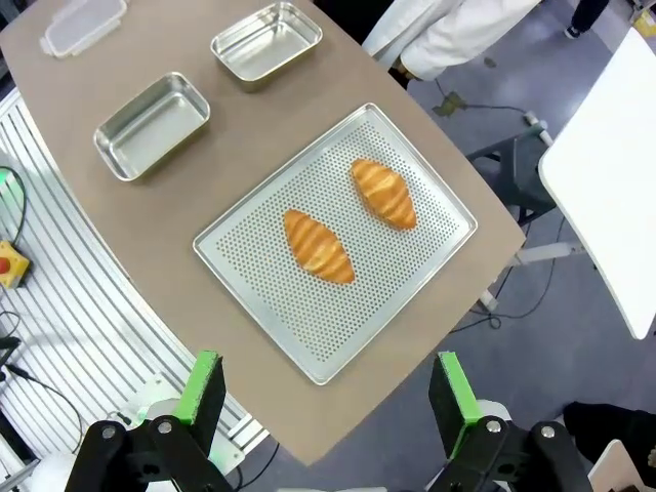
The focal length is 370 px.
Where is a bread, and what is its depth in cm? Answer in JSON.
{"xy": [318, 250], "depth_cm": 55.6}
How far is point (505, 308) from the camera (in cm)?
164.0
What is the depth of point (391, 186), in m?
0.59
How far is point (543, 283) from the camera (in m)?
1.70
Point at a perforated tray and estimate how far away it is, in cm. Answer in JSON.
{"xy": [322, 322], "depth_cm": 58.9}
